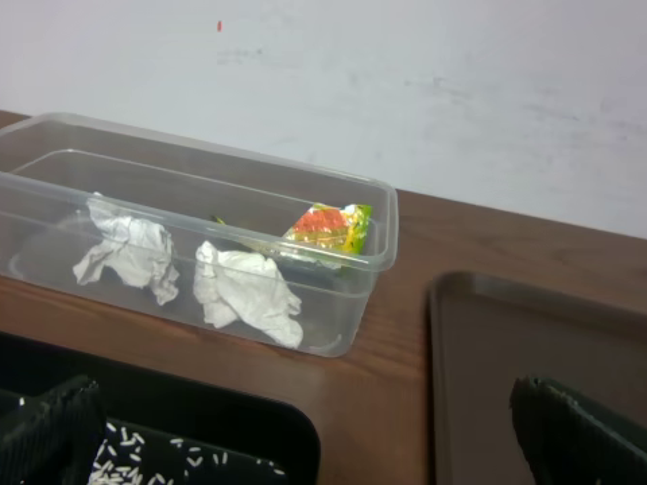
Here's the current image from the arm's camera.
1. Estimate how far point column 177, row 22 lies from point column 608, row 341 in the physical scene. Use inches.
23.1
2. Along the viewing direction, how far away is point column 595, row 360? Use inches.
14.9
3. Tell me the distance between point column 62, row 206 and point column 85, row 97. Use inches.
15.4
